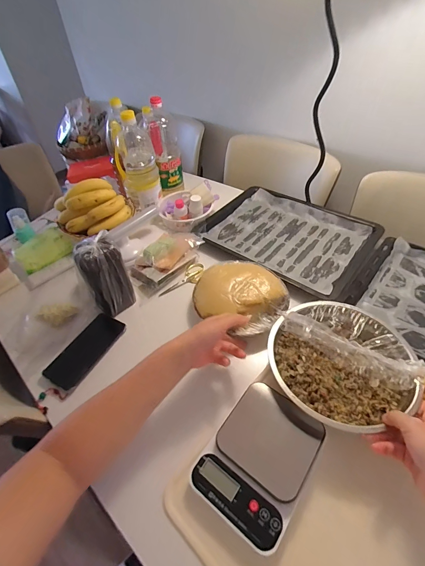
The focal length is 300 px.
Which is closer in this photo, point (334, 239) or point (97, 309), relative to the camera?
point (97, 309)

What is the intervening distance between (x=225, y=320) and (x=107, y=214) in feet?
1.436

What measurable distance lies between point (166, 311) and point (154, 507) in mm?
358

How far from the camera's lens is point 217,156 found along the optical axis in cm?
117.7

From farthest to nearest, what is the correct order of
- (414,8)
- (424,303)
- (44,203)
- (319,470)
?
(44,203) → (414,8) → (424,303) → (319,470)

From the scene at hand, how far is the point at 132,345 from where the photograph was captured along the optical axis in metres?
0.635

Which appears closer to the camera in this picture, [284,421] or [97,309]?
[284,421]

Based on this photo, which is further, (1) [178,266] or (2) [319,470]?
(1) [178,266]

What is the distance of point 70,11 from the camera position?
47.44 inches

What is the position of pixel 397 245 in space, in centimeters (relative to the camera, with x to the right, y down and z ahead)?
(42.9, -9.1, 71.5)

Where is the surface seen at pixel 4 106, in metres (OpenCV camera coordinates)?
(-1.387, -1.181, 1.843)

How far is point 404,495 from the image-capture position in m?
0.408

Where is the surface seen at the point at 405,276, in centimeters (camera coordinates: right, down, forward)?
(41.5, -1.7, 66.7)

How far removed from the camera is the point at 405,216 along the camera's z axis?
926 mm

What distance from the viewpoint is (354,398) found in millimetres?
451

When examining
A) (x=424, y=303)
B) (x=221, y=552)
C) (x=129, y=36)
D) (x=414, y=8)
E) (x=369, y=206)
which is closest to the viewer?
(x=221, y=552)

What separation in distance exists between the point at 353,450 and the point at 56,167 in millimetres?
2160

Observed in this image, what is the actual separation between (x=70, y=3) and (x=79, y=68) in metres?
0.232

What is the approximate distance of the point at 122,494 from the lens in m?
0.416

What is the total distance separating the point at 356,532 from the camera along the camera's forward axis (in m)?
0.391

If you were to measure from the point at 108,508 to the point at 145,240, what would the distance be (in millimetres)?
558

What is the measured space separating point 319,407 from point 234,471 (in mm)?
149

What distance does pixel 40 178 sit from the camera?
1.071 m
